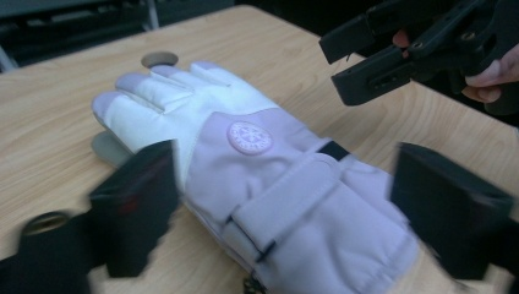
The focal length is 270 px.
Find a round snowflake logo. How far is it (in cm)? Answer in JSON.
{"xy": [249, 137], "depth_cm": 16.8}
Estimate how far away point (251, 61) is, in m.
0.386
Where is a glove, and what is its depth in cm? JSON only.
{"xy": [283, 195], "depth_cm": 15.1}
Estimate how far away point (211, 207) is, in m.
0.161
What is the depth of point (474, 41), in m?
0.135
